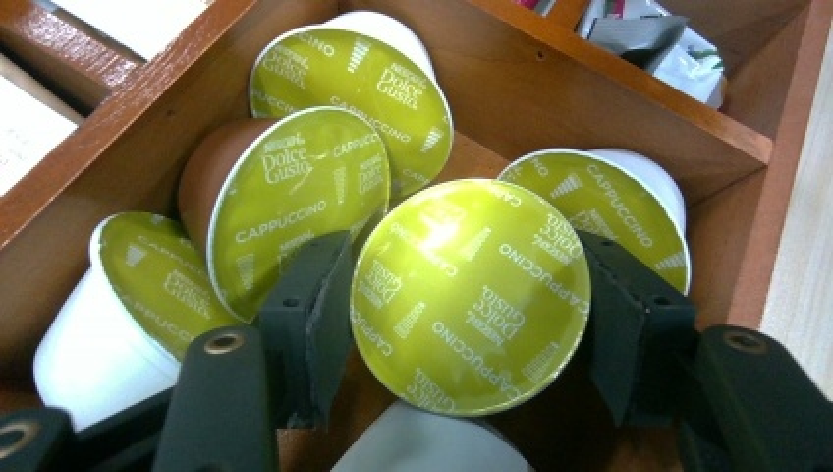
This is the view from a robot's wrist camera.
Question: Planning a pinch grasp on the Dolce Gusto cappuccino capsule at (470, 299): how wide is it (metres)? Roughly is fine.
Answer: Somewhere near 0.04m.

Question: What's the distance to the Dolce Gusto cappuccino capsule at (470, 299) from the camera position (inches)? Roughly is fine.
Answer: The Dolce Gusto cappuccino capsule at (470, 299) sits about 3in away.

